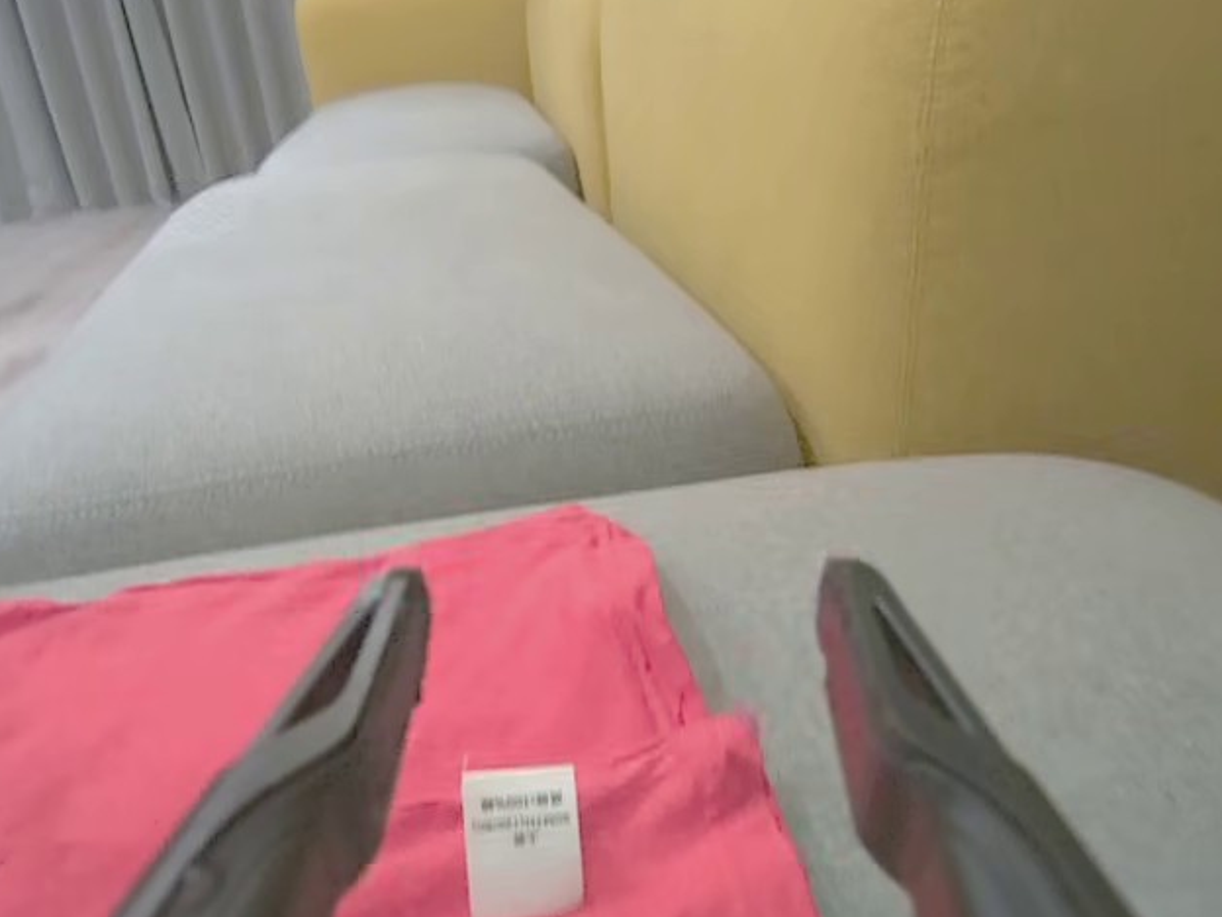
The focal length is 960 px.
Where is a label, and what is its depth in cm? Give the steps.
Location: (525, 841)
Edge pixels: (464, 845), (579, 837)
Size in pixels = sqrt((579 - 464)^2 + (845 - 837)^2) = 115 px
Actual size ≈ 2.6 cm
Distance = focal length * actual size / size in pixels = 960 * 2.6 / 115 = 21.7 cm
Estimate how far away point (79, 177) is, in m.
3.303
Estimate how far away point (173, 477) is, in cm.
57.2
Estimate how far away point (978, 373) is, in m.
0.559
